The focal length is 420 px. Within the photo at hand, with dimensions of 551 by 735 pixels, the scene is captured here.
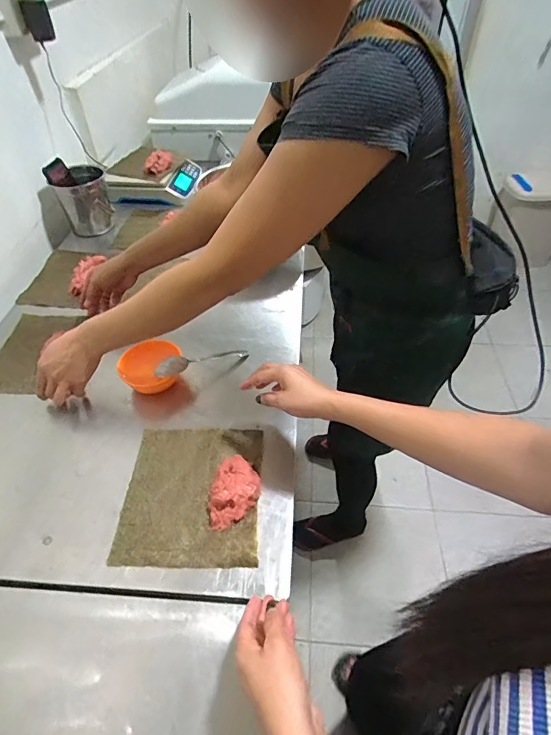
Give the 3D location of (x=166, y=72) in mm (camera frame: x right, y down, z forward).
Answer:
(-435, -1183, 1677)

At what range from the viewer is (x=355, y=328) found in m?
0.80

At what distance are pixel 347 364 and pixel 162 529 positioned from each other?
0.49 m

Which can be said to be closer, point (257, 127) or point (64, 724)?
point (64, 724)

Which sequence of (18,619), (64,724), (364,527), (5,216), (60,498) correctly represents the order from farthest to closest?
(364,527) > (5,216) > (60,498) > (18,619) > (64,724)

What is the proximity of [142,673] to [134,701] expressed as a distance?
0.083 feet

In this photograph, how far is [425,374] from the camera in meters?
0.81

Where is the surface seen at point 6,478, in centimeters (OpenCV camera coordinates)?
(-39.5, 16.3, 62.0)

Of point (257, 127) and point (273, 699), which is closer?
point (273, 699)

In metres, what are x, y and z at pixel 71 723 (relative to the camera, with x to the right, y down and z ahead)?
(-0.208, 0.363, 0.435)

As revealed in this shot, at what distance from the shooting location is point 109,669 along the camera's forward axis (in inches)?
18.52

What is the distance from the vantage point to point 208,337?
804mm

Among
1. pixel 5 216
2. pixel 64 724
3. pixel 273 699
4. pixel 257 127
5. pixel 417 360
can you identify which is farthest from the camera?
pixel 5 216

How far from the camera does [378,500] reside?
1.41 meters

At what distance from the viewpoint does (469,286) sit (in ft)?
2.22

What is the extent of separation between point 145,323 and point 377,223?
362 millimetres

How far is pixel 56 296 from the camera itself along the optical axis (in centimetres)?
88.6

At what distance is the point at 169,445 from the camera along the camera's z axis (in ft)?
2.11

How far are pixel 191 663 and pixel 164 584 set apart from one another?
0.286 feet

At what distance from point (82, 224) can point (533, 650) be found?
1.16m

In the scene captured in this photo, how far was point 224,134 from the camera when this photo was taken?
1.42m

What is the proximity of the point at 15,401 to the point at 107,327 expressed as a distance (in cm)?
24.4

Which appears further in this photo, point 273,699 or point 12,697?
point 12,697
